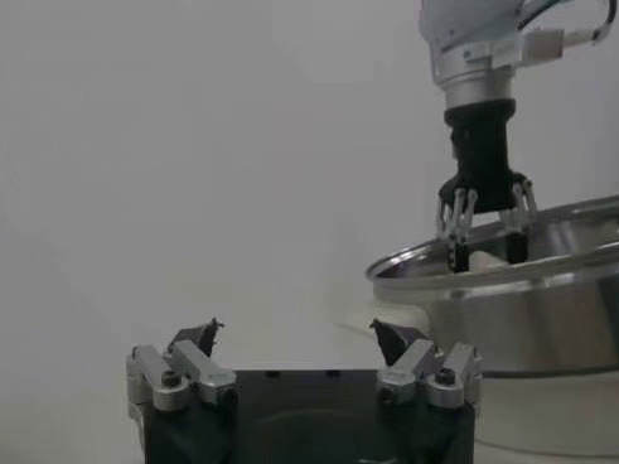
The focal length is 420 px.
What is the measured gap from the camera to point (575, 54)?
878 millimetres

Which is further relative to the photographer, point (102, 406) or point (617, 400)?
point (102, 406)

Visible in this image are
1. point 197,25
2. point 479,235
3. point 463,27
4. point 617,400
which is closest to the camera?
point 617,400

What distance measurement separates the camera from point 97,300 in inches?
22.68

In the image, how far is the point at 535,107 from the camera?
0.840 meters

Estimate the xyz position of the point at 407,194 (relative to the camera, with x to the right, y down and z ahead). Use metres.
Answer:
(0.168, -0.064, 0.741)

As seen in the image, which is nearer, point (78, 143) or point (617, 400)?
point (617, 400)

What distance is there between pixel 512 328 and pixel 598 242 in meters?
0.263

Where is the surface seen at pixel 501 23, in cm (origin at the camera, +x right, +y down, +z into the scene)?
(17.9, -19.6, 41.0)

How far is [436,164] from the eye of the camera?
2.492 ft

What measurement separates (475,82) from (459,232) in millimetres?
147

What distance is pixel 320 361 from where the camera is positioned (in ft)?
2.221

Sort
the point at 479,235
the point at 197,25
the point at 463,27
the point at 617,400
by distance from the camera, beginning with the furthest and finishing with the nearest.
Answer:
the point at 197,25, the point at 479,235, the point at 463,27, the point at 617,400

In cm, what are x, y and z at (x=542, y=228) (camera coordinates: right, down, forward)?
(26.6, -0.3, 50.1)

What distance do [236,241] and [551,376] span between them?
46.3 centimetres

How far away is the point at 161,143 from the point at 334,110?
285 millimetres

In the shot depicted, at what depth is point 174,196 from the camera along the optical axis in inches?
24.13

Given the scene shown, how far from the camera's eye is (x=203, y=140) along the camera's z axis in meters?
0.629

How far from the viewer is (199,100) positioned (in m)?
0.629

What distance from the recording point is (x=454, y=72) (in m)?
0.427

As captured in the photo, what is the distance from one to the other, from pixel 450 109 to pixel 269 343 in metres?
0.424

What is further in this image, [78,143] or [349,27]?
[349,27]

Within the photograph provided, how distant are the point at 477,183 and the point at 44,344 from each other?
594 millimetres
